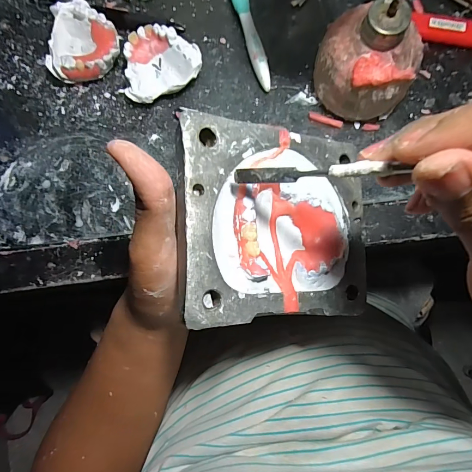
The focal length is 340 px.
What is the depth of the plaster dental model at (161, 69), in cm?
28.2
